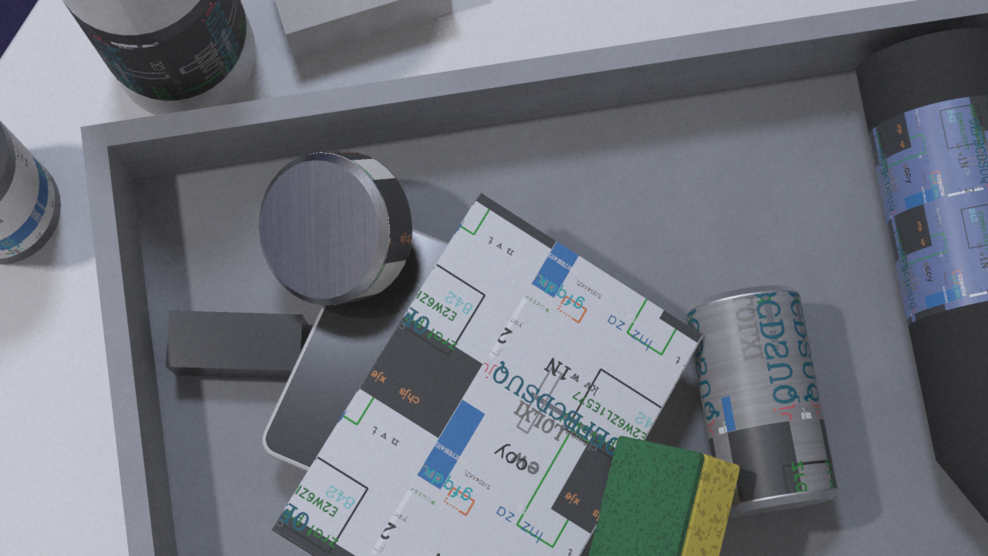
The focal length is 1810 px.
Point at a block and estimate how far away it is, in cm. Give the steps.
Position in the image: (235, 344)
Edge pixels: (167, 342), (302, 346)
Size in the image = √((302 − 167)² + (346 − 342)²) = 135 px
Real size ≈ 7.8 cm
Depth = focal length × real size ÷ size in the image = 1810 × 7.8 ÷ 135 = 104.6 cm
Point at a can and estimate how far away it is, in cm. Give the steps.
Position in the image: (762, 398)
Edge pixels: (739, 289), (781, 509)
Size in the image = √((781 − 739)² + (509 − 289)²) = 224 px
Real size ≈ 12.4 cm
Depth = focal length × real size ÷ size in the image = 1810 × 12.4 ÷ 224 = 100.2 cm
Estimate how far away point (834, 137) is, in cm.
109.8
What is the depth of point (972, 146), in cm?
100.5
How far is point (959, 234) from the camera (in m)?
0.999
